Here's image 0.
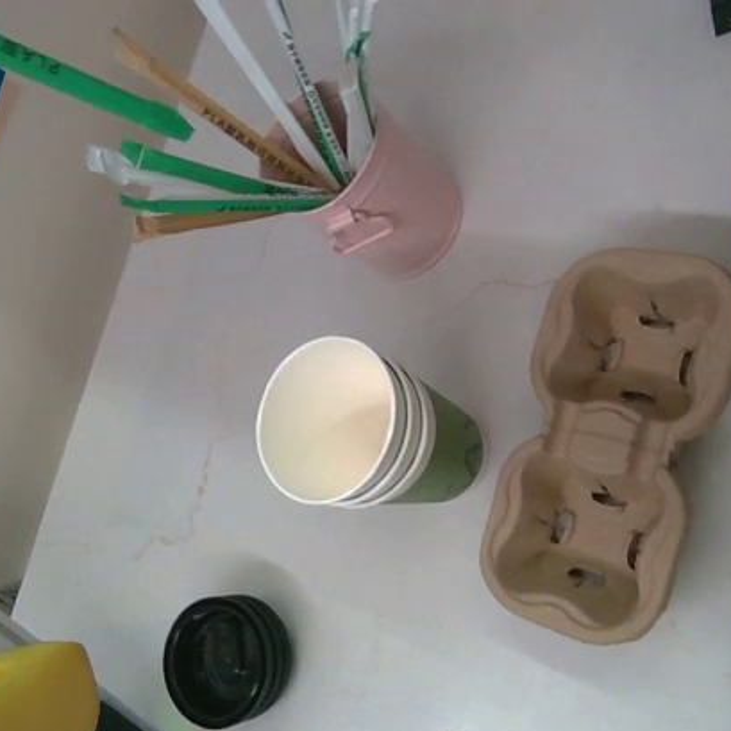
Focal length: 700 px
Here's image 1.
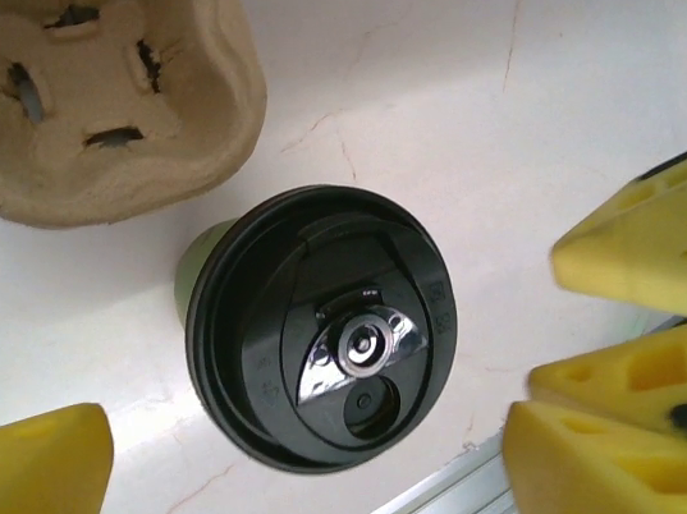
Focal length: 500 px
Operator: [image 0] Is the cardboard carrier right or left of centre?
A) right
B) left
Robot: A)
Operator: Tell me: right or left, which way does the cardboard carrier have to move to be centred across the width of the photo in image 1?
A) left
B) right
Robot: B)
